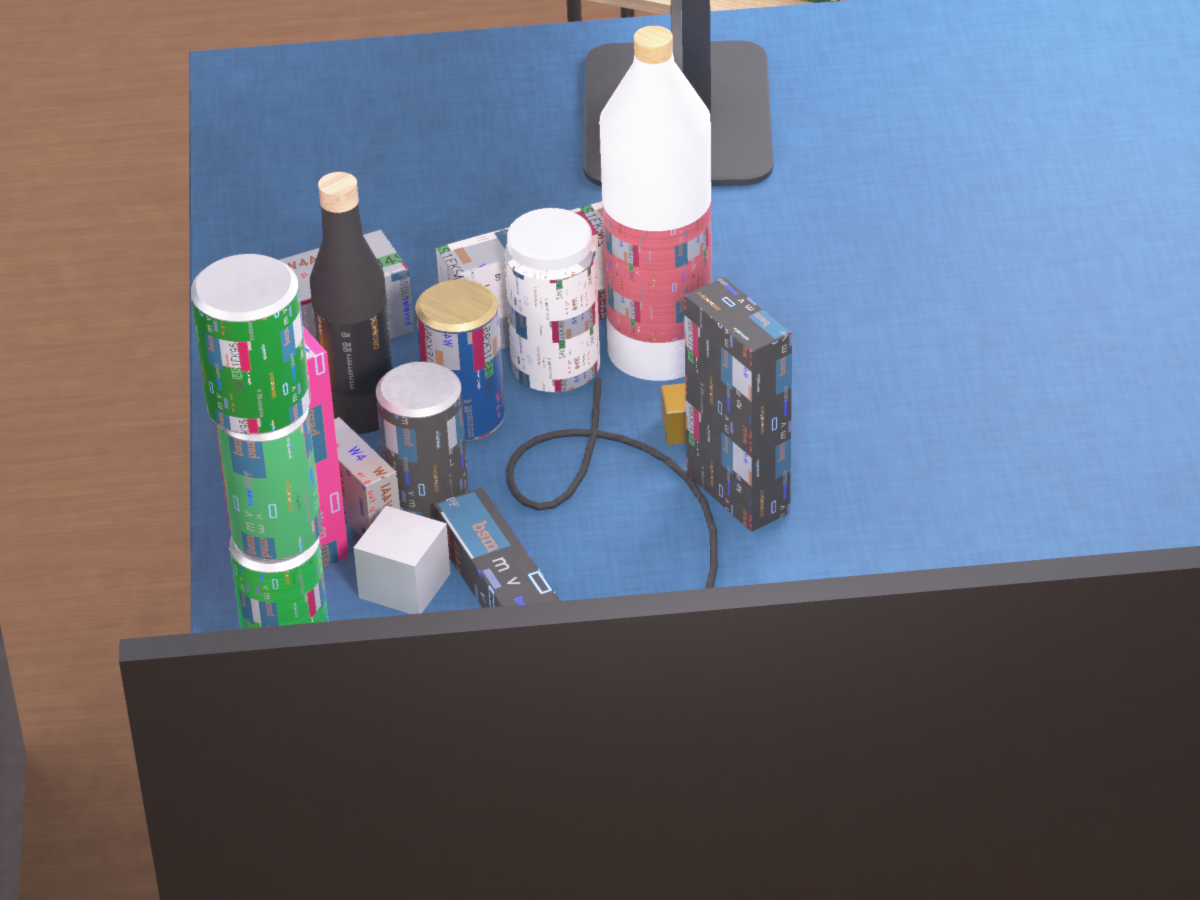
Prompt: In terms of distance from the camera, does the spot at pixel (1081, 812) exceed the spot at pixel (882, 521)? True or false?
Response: False.

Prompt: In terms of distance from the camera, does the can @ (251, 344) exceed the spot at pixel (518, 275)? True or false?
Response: False.

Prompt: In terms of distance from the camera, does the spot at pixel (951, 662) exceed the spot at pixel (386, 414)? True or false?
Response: False.

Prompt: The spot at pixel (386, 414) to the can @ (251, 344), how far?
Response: Approx. 0.29 m.

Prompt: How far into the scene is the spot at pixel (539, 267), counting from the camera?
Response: Approx. 2.65 m.

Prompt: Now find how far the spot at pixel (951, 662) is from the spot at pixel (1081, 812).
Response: Approx. 0.18 m.

